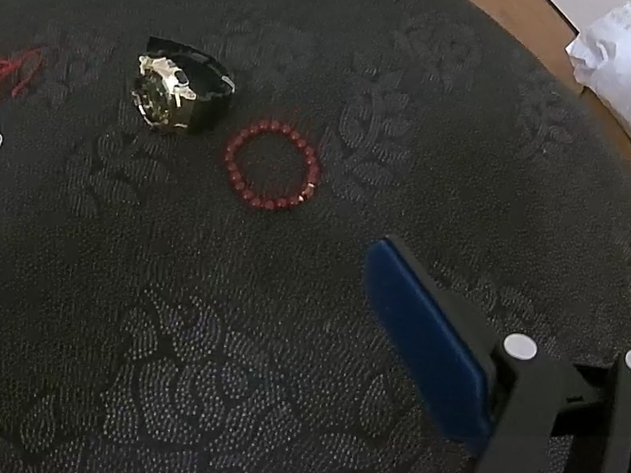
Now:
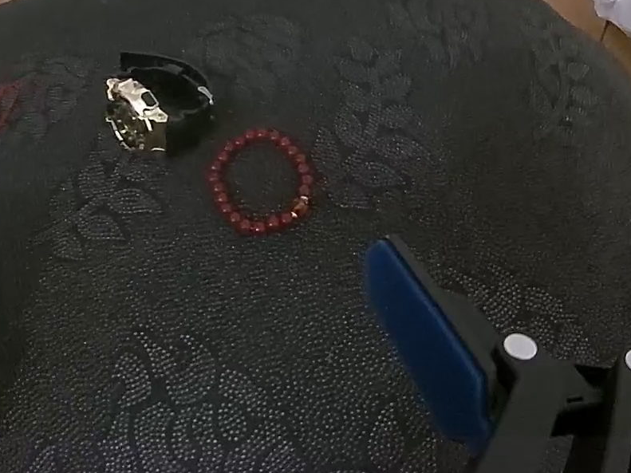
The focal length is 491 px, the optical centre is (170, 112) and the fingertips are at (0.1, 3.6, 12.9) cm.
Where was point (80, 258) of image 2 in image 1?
[95, 217]
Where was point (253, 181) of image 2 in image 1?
[264, 165]
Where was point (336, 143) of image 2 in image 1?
[339, 143]
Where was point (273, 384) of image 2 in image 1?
[274, 347]
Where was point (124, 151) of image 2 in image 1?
[145, 125]
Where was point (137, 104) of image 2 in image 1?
[169, 80]
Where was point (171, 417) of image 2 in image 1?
[176, 373]
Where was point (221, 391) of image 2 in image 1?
[225, 351]
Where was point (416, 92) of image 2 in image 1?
[412, 108]
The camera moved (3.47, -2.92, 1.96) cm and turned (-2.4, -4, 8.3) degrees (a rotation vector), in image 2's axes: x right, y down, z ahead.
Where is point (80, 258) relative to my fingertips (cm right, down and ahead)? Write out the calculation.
Match in image 1: (95, 217)
Lens distortion: small
Without the rotation = (95, 217) rotated by (2.4, 4, -8.3) degrees = (144, 202)
Parallax in x = 144 − 80 = 64 px
Pixels from centre = 144 − 170 = -26 px
Depth = (focal length × move right − pixels from centre × move ahead) ÷ parallax = (491 × 3.47 − (-26) × 1.96) ÷ 64 = (1703.77 − (-50.96)) ÷ 64 = 1754.73 ÷ 64 = 27.4 cm
Right of the camera ≈ -5.2 cm
Down from the camera ≈ 8.5 cm
Offset = (right, down, depth) − fingertips = (-5.2, 8.5, 27.4) − (0.1, 3.6, 12.9) = (-5.3, 4.9, 14.5) cm
Between the fingers? no
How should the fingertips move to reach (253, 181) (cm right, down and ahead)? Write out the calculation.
Match in image 1: (264, 165)
Lens distortion: small
Without the rotation = (264, 165) rotated by (2.4, 4, -8.3) degrees = (305, 128)
Parallax in y = 128 − 181 = -53 px
Pixels from centre = 128 − 112 = 16 px
Depth = (focal length × move down − pixels from centre × move ahead) ÷ parallax = (491 × (-2.92) − 16 × 1.96) ÷ (-53) = (-1433.72 − 31.36) ÷ (-53) = -1465.08 ÷ (-53) = 27.6 cm
Right of the camera = (x − centre x) × depth ÷ focal length = (253 − 170) × 27.6 ÷ 491 = 4.7 cm
Down from the camera = (y − centre y) × depth ÷ focal length = (181 − 112) × 27.6 ÷ 491 = 3.9 cm
Offset = (right, down, depth) − fingertips = (4.7, 3.9, 27.6) − (0.1, 3.6, 12.9) = (4.6, 0.3, 14.7) cm
Between the fingers? no
